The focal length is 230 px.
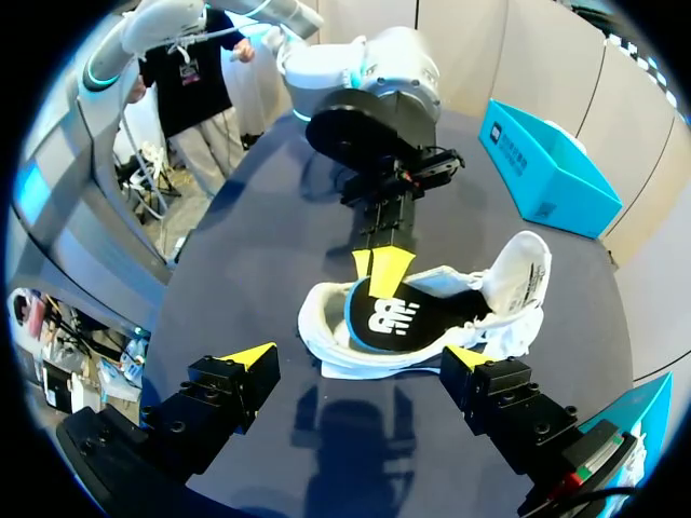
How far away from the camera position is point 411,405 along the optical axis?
0.708 feet

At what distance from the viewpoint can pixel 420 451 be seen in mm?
184

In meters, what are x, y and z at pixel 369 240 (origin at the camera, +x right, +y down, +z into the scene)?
(0.007, -0.020, 0.183)

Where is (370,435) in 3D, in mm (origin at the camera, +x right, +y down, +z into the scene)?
(11, 186, 198)

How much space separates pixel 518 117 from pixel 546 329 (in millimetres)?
617

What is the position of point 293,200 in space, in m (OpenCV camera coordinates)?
(-0.120, -0.116, 0.381)

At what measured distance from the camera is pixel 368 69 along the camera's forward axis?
18.3 cm

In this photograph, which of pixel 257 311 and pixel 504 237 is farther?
pixel 504 237

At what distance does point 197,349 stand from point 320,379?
181 mm

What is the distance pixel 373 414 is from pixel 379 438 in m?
0.03

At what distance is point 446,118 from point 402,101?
0.65 meters

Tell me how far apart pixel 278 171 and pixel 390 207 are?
362mm

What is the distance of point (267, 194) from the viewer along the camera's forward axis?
0.39 metres

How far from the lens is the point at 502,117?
395 millimetres

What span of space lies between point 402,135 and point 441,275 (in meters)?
0.12

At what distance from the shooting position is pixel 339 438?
195 millimetres

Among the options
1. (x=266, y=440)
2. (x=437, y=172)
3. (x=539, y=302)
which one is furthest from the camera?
(x=266, y=440)

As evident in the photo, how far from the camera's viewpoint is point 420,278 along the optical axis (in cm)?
18.6

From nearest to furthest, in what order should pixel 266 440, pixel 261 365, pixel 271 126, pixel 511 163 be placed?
pixel 261 365 < pixel 266 440 < pixel 511 163 < pixel 271 126

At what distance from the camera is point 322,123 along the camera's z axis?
0.471 feet

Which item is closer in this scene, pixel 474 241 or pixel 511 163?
pixel 474 241

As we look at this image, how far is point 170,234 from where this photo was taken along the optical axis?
1.36 metres

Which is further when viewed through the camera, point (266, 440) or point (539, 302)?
point (266, 440)
